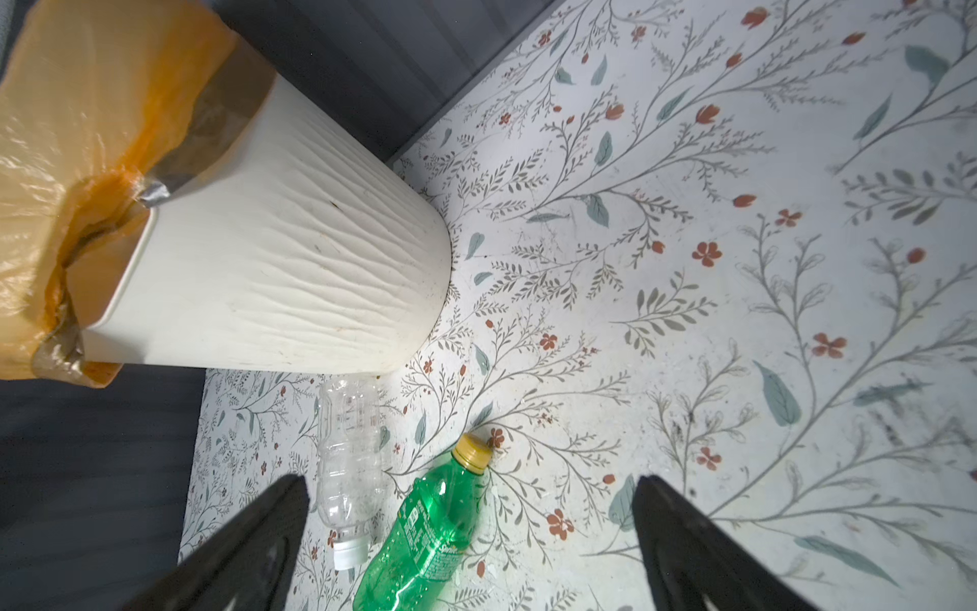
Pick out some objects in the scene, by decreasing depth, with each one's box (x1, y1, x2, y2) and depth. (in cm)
clear plastic bottle: [316, 376, 388, 570], 32.1 cm
green plastic bottle: [353, 434, 492, 611], 26.0 cm
white trash bin: [81, 76, 451, 374], 24.2 cm

